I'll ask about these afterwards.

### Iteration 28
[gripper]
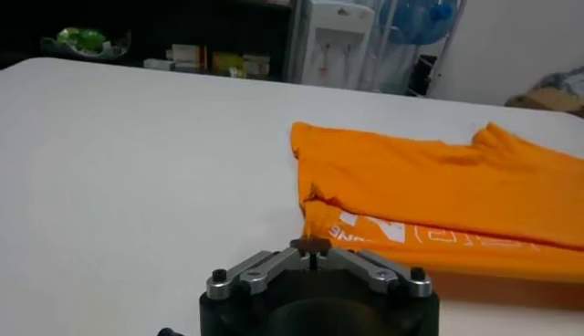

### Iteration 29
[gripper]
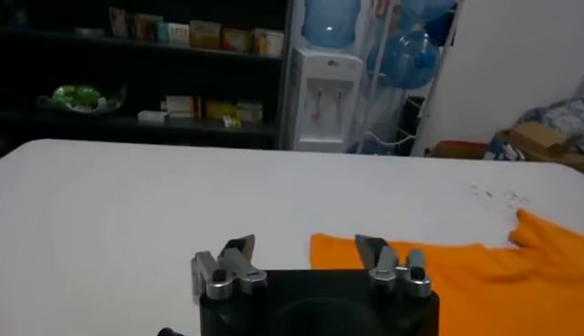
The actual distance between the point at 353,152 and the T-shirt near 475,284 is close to 1.505 meters.
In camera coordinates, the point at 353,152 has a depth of 1.836 meters.
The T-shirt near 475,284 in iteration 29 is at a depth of 0.358 meters.
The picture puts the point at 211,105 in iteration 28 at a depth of 0.492 meters.
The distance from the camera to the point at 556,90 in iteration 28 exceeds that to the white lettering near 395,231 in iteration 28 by 1.612 meters.
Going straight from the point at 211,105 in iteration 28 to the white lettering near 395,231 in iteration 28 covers 0.349 meters.
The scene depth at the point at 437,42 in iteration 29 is 1.477 meters.
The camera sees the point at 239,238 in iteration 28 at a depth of 0.272 meters.
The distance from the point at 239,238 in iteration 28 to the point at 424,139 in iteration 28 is 0.365 meters.
